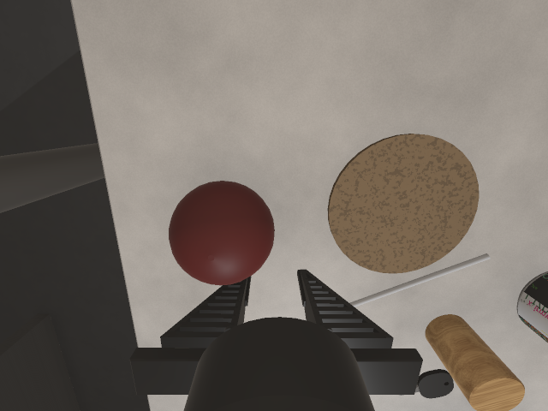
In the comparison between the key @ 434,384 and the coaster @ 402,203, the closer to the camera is the coaster.
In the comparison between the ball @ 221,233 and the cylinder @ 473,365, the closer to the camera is the ball.
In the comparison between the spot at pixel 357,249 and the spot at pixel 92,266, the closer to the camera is the spot at pixel 357,249.
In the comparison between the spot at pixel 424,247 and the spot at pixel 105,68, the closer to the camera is the spot at pixel 105,68.
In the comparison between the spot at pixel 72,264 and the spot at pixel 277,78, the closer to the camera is the spot at pixel 277,78.
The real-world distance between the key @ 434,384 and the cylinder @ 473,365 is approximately 7.6 centimetres.
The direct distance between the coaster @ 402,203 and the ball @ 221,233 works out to 11.7 centimetres.
